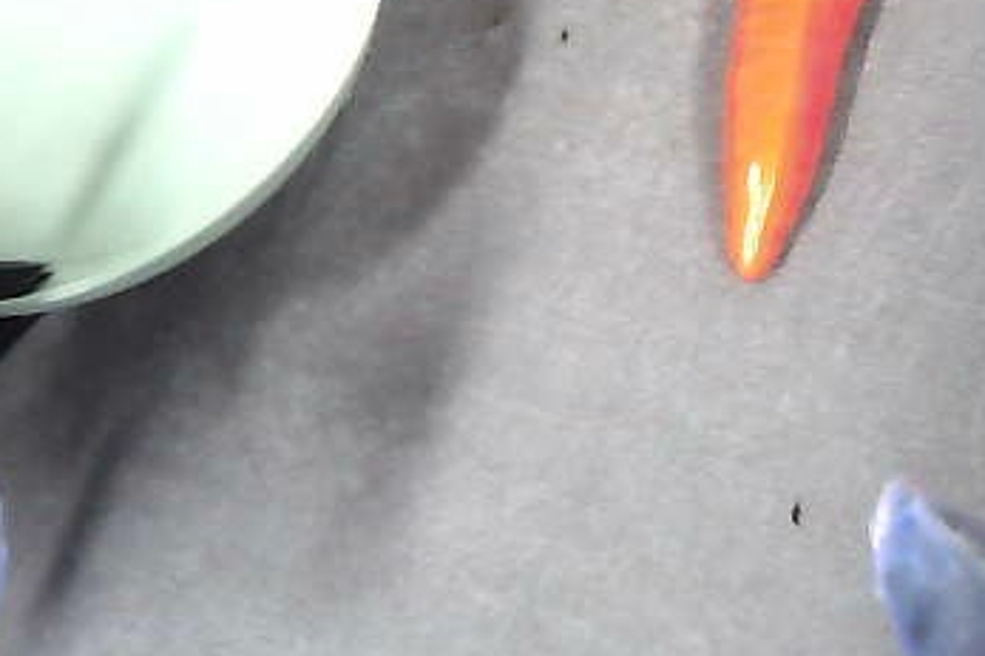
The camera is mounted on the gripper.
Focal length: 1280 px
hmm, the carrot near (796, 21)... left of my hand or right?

right

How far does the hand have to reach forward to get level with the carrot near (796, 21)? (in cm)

The carrot near (796, 21): 23.8 cm.

